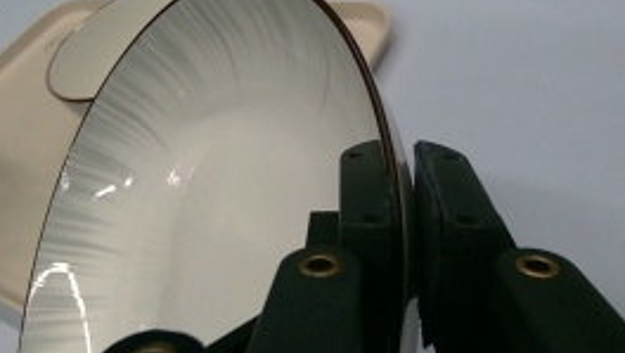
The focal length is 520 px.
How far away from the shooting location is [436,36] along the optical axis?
0.32 metres

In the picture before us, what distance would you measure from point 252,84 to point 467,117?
14.0 cm

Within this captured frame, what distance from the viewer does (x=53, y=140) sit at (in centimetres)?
39.2

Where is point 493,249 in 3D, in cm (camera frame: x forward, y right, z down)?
(7.5, 2.7, 1.1)

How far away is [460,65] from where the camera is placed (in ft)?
0.99

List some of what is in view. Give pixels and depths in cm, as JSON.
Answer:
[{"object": "plate", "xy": [211, 202], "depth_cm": 19.8}]

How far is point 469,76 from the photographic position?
29.3 centimetres

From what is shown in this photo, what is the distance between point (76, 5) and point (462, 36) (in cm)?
39.1

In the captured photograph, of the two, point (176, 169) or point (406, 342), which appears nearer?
point (406, 342)

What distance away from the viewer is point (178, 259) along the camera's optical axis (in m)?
0.20

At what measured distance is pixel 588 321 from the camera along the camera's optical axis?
5.7 centimetres

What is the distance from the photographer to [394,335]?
0.259ft

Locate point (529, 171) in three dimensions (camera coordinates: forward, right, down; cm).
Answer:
(24.1, 10.5, -0.2)

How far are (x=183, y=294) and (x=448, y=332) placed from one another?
0.14 m

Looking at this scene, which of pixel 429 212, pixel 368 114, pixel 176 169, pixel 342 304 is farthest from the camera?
pixel 176 169

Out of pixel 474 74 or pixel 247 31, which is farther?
pixel 474 74

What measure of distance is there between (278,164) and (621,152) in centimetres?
16.5

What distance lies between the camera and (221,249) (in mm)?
190
